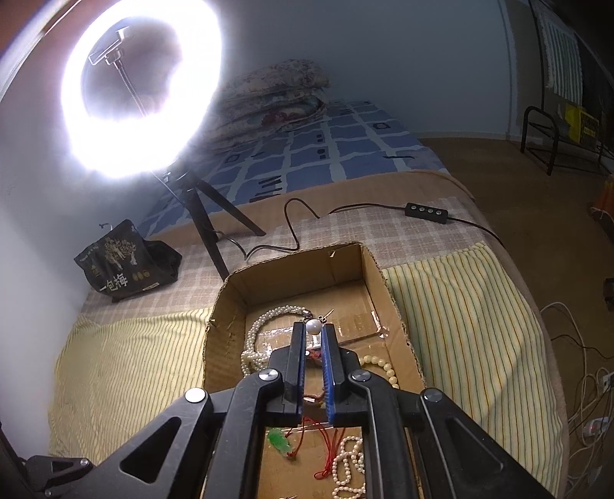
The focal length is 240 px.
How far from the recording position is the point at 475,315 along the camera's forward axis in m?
0.206

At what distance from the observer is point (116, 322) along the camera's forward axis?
13.86 inches

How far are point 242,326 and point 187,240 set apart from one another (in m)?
0.301

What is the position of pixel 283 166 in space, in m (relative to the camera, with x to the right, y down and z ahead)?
(-0.072, -0.288, 0.636)

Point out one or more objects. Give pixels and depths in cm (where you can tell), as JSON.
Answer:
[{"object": "black printed bag", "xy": [123, 265], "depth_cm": 35.2}, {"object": "small pearl string", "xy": [344, 466]}, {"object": "cream bead bracelet", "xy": [386, 368]}, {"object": "open cardboard box", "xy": [226, 303], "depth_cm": 25.6}, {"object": "long pearl necklace", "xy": [251, 336]}, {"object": "tripod", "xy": [146, 88]}]

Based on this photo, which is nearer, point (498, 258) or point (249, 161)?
point (498, 258)

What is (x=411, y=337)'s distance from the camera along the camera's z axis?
0.721 ft

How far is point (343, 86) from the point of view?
1093 mm

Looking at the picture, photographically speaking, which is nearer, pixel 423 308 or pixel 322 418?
pixel 322 418

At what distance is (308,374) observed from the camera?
0.223 m

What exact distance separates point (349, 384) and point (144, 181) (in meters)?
1.042

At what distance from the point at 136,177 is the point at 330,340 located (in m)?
0.995

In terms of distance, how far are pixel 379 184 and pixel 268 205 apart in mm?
225

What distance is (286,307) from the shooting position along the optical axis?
27.1cm

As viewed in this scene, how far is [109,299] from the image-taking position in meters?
0.421

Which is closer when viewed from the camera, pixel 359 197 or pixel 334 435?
pixel 334 435

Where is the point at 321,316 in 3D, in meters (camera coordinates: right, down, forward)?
(0.014, 0.056, 0.261)

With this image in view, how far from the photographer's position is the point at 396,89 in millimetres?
1082
